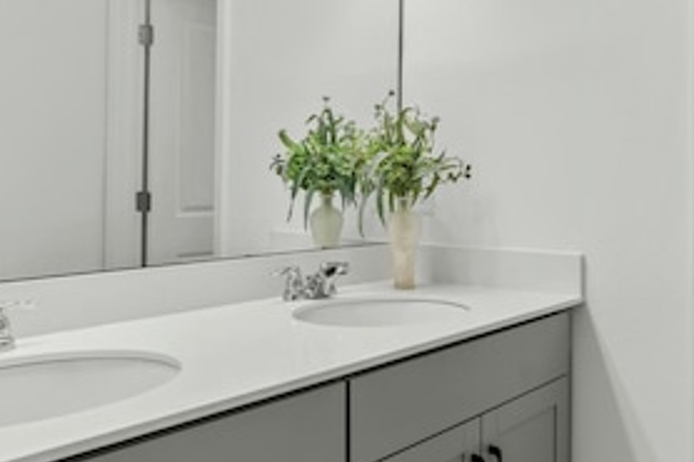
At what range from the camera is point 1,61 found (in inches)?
56.6

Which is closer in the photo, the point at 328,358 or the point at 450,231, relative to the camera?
the point at 328,358

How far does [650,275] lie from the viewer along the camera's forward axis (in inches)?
69.1

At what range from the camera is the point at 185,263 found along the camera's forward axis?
1740 mm

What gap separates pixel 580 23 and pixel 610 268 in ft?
1.88

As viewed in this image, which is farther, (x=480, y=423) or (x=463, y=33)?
(x=463, y=33)

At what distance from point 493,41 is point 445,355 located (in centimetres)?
89

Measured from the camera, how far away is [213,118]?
1796mm

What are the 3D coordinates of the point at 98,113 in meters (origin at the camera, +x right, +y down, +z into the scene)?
(-0.48, -0.23, 1.58)

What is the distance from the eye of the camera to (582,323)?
6.12 feet

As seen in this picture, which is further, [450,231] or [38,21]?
[450,231]

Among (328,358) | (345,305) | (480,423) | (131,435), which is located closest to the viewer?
(131,435)

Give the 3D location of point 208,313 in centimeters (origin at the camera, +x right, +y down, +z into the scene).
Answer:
(-28, 17, 171)

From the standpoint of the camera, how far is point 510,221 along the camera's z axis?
78.3 inches

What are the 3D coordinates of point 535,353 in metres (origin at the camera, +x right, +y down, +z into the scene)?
(0.41, 0.26, 1.74)

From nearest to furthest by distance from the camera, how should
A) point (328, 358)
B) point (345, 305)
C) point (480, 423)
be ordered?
point (328, 358), point (480, 423), point (345, 305)

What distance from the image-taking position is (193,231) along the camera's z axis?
1.76 m

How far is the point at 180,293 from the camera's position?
1.72 meters

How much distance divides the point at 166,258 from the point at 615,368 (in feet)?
3.36

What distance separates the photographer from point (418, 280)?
2.16 m

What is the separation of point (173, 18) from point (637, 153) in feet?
3.45

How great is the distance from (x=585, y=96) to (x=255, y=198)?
81 centimetres

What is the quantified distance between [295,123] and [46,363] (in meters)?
0.89
